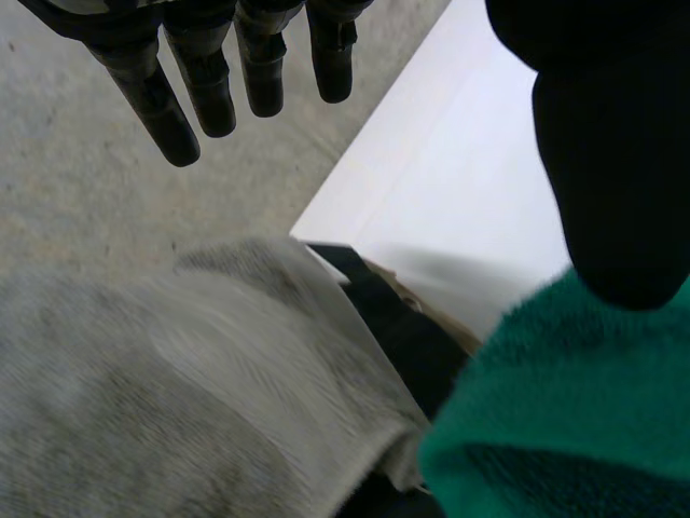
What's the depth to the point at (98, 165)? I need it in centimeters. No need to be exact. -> The point at (98, 165) sits about 43 cm away.
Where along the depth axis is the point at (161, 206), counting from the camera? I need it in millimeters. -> Somewhere near 466 mm.
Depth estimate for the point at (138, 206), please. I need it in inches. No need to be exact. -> Approximately 18 in.
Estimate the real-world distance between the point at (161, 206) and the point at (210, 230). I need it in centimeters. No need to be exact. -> That's roughly 6 cm.
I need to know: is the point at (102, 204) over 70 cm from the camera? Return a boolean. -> false
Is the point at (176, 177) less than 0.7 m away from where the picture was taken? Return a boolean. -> true
